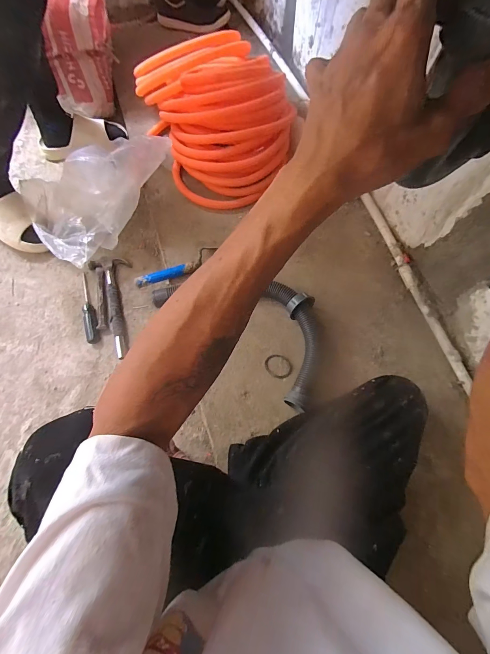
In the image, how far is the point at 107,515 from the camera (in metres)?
0.17

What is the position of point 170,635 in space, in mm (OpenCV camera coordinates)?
(-55, 228, 216)

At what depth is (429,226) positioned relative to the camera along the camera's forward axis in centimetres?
65.1

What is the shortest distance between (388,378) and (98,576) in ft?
1.76

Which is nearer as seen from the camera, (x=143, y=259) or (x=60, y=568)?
(x=60, y=568)

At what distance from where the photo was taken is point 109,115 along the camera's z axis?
100.0cm

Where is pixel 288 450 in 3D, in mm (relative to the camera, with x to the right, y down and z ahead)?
(82, 235, 557)

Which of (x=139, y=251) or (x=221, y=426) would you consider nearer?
(x=221, y=426)

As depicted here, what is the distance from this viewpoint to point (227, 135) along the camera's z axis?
82.0 cm

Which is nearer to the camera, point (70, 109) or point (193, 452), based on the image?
point (193, 452)

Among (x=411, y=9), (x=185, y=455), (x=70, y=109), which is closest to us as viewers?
(x=411, y=9)

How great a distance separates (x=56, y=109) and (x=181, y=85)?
1.480 feet

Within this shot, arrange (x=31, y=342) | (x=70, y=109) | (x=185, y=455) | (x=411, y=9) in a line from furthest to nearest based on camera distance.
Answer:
(x=70, y=109) → (x=31, y=342) → (x=185, y=455) → (x=411, y=9)

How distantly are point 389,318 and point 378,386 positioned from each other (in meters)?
0.21

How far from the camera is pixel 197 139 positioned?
0.81m

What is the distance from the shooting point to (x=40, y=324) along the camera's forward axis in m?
0.74

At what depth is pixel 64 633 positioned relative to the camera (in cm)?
14.0

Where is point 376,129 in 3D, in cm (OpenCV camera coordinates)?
(7.4, -11.1, 16.5)

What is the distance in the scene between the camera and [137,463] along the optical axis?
0.20 metres

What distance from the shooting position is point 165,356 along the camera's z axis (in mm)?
202

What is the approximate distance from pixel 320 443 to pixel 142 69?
1138mm

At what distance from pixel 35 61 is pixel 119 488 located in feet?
3.67

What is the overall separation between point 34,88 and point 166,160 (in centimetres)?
40.0
